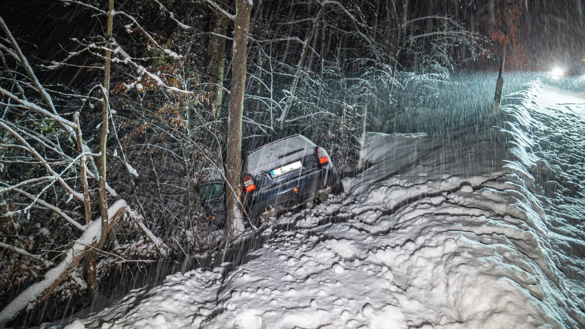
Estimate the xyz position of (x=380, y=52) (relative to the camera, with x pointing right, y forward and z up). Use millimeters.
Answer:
(3781, 11500, 4785)

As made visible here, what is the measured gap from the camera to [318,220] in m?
5.05

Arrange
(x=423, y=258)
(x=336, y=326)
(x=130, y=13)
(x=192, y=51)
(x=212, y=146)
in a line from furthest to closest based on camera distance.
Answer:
(x=192, y=51) → (x=212, y=146) → (x=130, y=13) → (x=423, y=258) → (x=336, y=326)

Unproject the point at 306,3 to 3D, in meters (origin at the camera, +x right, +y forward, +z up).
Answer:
(0.46, 8.86, 5.31)

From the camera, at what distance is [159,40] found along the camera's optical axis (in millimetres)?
4805

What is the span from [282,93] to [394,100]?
524 centimetres

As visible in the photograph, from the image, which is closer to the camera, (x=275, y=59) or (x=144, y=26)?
(x=144, y=26)

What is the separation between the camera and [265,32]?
9.52 meters

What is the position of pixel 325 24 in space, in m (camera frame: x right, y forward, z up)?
(1.22, 9.90, 5.15)

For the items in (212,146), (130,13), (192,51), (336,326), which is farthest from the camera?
(192,51)

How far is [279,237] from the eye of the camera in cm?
434

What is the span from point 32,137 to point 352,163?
7.50 metres

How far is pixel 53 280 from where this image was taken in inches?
149

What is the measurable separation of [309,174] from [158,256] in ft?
10.8

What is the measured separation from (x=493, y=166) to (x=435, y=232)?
9.28ft

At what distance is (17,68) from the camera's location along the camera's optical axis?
6.84 meters

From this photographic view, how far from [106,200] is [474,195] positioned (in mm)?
5839

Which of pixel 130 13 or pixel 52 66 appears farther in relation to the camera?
pixel 130 13

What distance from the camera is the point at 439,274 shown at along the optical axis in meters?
3.04

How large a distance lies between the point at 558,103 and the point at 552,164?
1110cm

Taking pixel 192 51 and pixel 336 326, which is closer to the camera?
pixel 336 326

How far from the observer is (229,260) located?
4.20 metres

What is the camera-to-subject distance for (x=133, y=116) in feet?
20.7
